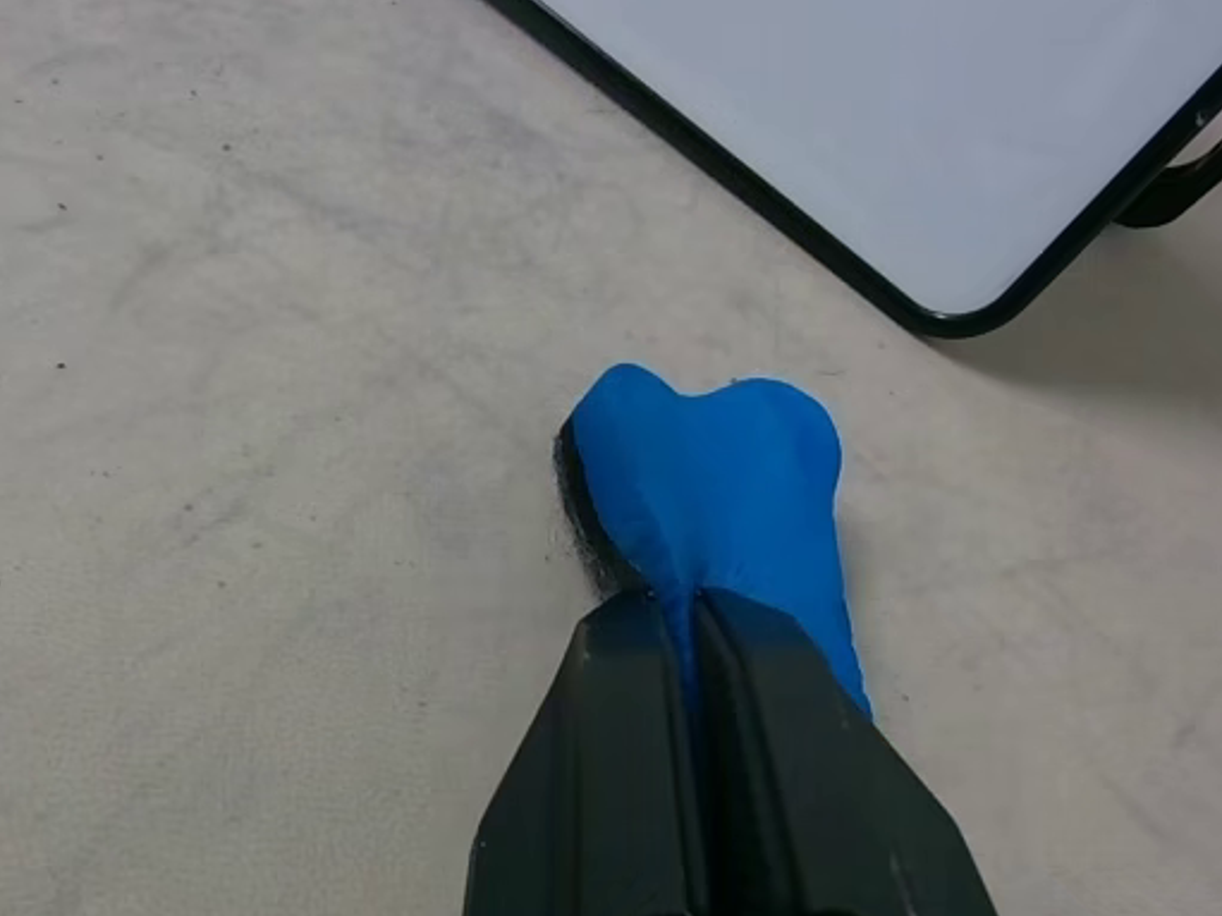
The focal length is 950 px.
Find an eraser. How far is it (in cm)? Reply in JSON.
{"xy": [716, 486], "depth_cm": 11.6}
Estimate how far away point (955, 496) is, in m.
0.16
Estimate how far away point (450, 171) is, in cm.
16.7
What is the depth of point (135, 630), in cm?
10.5
